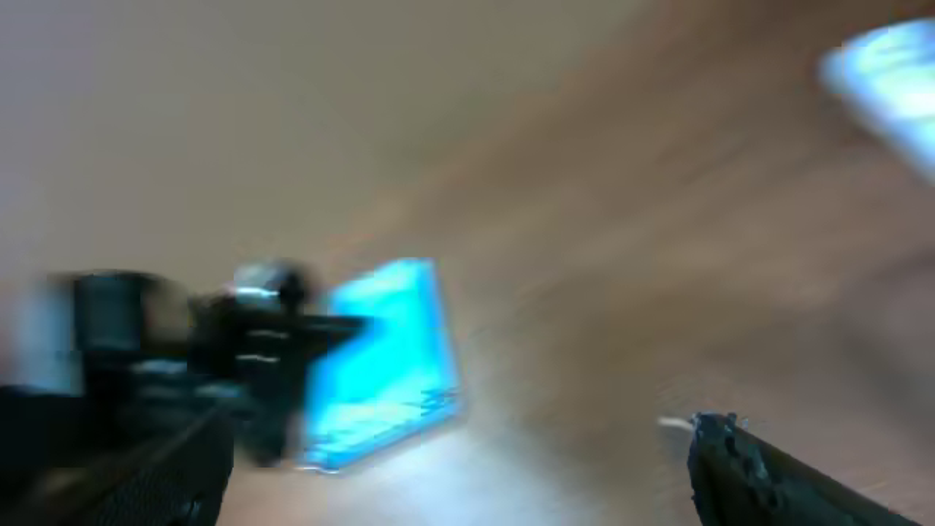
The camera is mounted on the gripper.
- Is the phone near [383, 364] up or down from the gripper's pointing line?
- Down.
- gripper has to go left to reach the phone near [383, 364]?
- Yes.
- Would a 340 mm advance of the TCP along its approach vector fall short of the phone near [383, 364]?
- No.
